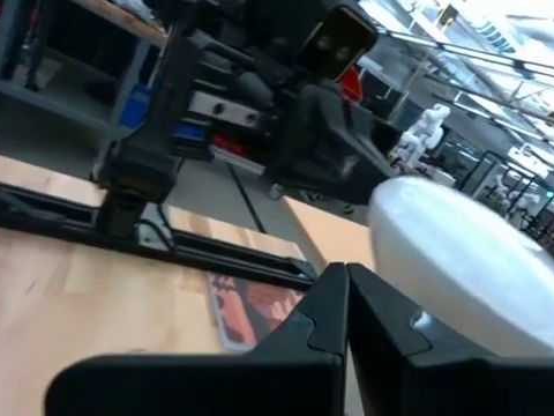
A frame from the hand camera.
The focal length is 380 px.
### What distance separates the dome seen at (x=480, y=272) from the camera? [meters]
0.111 meters

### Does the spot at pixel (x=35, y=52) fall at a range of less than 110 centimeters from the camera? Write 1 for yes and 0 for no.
0

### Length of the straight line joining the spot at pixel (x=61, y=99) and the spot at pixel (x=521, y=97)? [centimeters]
507.2 centimeters

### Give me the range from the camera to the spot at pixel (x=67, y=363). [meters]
0.365 meters

